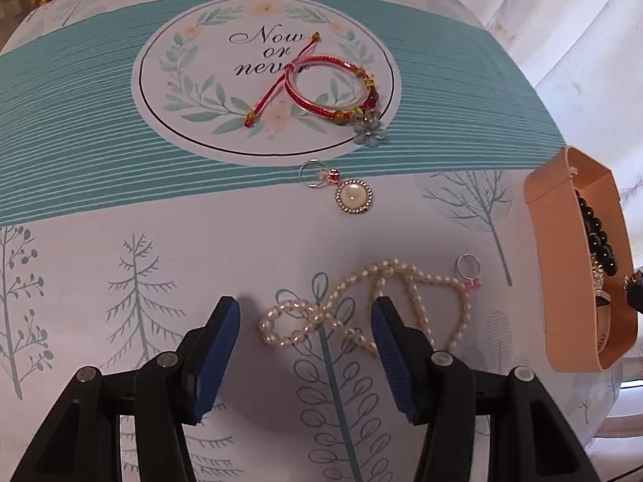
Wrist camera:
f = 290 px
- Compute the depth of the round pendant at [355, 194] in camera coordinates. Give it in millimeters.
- 157 mm
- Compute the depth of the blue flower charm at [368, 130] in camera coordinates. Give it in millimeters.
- 169 mm
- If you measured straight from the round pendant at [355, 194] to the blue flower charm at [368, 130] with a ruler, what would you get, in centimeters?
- 4.4 cm
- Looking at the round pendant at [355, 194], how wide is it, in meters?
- 0.020 m
